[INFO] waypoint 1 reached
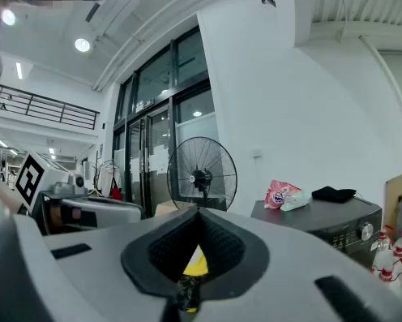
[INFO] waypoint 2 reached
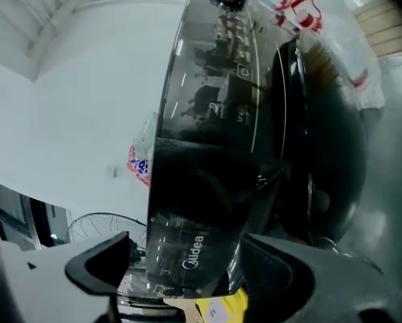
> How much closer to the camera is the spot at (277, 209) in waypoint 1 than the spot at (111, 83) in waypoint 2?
0.11 meters
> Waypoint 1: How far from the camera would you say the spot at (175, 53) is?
2.49 meters
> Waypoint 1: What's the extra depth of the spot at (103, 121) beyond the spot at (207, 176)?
2.50 meters
